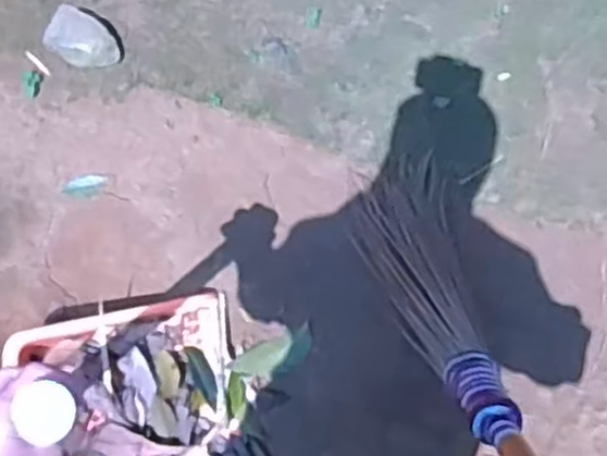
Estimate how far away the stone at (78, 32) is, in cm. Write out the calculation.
Edges: (42, 41), (122, 41)
True span ≈ 12.7 cm
Apparent span = 122 − 42 = 80 px
Focal length ≈ 820 px
Depth = focal length × true span / apparent span = 820 × 12.7 / 80 = 130.2 cm
